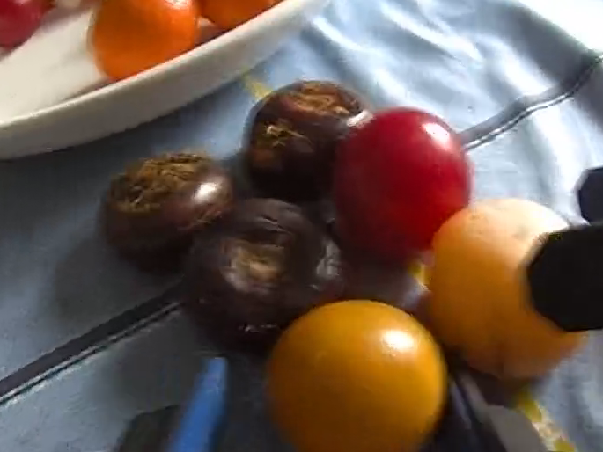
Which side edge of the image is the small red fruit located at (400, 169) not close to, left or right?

left

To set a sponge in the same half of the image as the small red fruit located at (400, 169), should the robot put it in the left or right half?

right

